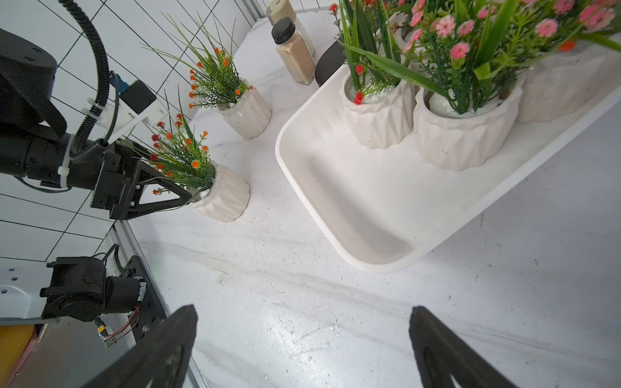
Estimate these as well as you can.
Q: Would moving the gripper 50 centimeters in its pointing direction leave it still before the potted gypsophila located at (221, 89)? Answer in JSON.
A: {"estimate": false}
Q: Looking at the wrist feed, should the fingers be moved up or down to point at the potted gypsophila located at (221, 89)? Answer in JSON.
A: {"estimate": "up"}
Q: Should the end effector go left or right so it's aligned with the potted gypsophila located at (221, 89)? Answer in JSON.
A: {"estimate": "left"}
